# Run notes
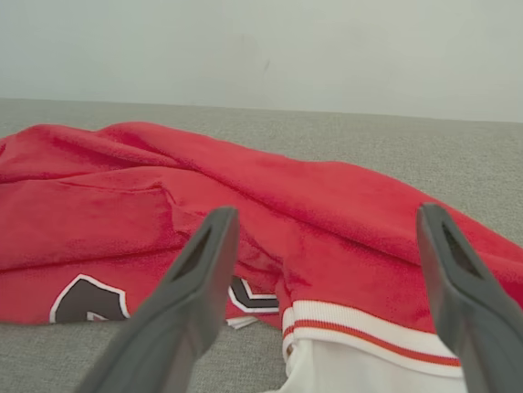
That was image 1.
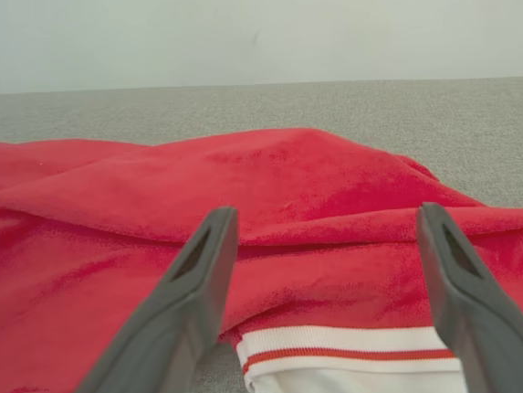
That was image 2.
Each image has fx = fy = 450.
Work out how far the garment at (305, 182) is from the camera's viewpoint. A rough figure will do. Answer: about 23 centimetres
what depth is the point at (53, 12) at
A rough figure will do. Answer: about 69 centimetres
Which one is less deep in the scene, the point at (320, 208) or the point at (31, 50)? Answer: the point at (320, 208)
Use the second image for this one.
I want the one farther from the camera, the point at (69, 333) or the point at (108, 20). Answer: the point at (108, 20)
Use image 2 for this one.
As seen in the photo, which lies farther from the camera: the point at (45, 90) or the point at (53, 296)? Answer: the point at (45, 90)
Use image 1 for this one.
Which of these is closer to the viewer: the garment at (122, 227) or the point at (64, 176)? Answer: the garment at (122, 227)
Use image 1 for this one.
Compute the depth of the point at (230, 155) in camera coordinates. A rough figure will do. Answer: about 28 centimetres
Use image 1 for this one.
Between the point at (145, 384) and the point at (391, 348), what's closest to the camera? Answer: the point at (145, 384)
